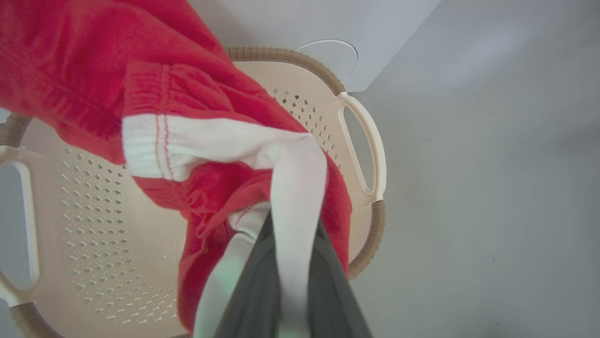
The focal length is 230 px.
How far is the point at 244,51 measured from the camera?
0.748 ft

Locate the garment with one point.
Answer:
(188,103)

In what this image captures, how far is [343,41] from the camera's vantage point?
11.11 inches

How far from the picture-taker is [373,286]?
37.9 centimetres

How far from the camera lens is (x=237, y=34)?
0.232 metres

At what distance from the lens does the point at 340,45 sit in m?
0.288

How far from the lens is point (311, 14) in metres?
0.231

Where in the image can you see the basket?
(363, 141)
